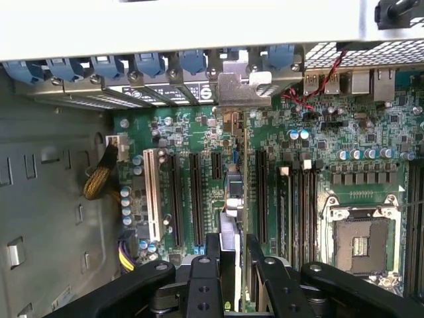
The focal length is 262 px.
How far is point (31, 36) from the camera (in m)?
0.089
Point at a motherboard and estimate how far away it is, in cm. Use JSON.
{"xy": [318, 133], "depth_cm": 24.0}
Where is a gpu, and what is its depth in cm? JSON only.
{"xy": [238, 192], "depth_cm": 14.7}
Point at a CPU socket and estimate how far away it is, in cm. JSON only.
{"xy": [361, 241], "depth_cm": 25.0}
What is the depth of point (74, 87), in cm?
13.3
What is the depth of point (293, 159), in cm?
24.0
